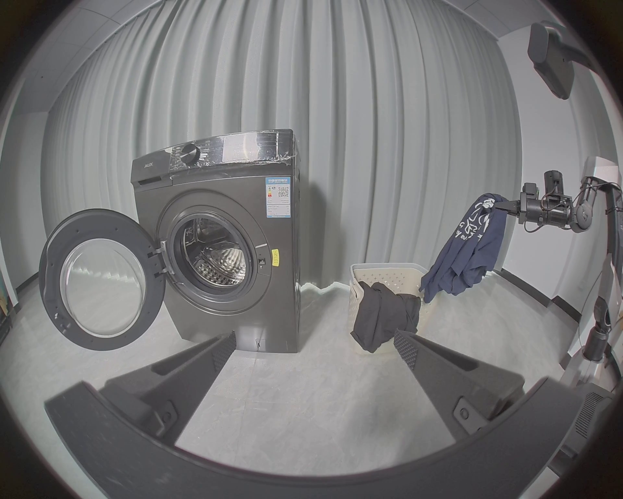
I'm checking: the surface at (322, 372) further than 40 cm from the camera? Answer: yep
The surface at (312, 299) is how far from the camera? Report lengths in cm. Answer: 107.0 cm
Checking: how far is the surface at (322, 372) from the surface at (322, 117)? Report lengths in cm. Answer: 126.6 cm
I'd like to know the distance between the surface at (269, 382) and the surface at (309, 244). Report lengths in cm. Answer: 79.3 cm
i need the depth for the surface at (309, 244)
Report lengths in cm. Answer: 109.5 cm
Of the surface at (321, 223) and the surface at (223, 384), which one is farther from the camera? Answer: the surface at (321, 223)
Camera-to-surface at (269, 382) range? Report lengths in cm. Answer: 54.5 cm
